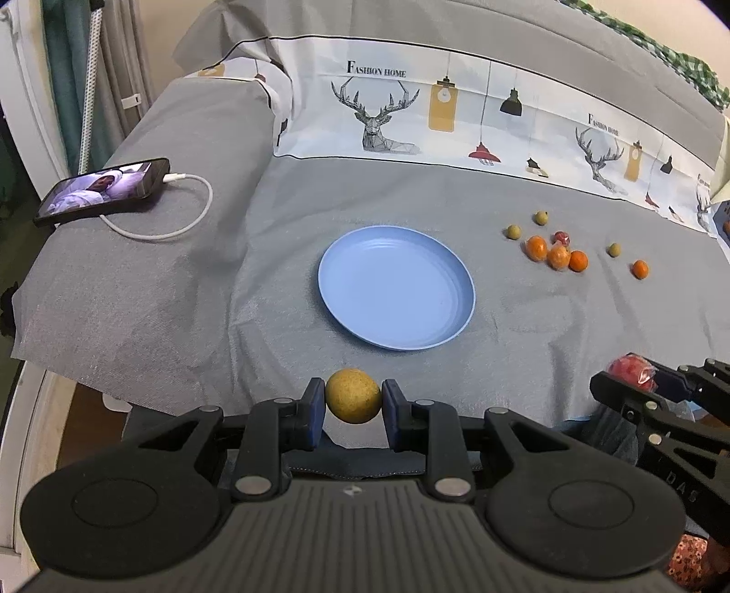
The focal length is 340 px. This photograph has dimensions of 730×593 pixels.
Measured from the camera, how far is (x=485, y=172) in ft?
2.133

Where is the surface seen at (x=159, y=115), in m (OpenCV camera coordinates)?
(-0.293, -0.283, 0.386)

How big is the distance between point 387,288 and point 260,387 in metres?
0.203

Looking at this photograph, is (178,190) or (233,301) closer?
(178,190)

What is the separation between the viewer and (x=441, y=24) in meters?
0.525

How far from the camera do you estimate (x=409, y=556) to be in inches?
1.65

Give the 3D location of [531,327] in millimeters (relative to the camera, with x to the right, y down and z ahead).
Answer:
(239, 31, 416)

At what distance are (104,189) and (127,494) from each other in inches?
13.16

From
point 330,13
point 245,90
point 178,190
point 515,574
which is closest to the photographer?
point 515,574

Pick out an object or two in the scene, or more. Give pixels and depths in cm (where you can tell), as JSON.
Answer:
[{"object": "empty blue plate", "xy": [396, 288], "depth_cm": 43.7}, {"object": "round yellow fruit", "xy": [354, 396], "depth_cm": 13.3}, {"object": "white charging cable", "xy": [211, 199]}, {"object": "printed deer-pattern sheet", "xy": [456, 119], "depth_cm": 67.1}, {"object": "phone", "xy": [103, 188], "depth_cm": 26.0}]

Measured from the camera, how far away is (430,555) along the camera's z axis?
0.042 metres

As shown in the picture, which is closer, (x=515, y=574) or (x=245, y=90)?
(x=515, y=574)

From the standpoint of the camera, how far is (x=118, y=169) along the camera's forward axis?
0.925ft

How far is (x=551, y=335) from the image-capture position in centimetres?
41.1

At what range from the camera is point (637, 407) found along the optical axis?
0.129m

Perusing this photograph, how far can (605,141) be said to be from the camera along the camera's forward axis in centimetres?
65.6

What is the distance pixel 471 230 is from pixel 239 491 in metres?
0.542

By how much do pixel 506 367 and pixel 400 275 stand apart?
184 mm
